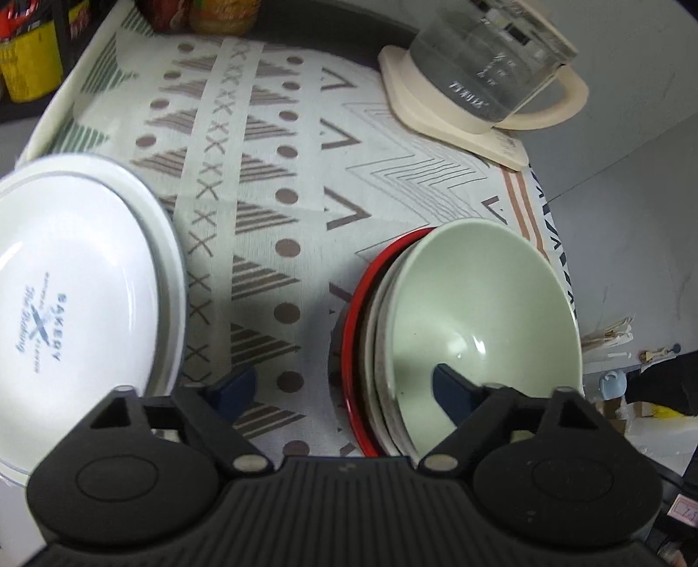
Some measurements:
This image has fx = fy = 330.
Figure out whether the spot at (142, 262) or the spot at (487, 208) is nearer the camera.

the spot at (142, 262)

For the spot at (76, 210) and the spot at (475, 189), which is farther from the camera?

the spot at (475, 189)

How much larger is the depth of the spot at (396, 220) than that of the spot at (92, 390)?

around 5.3 in

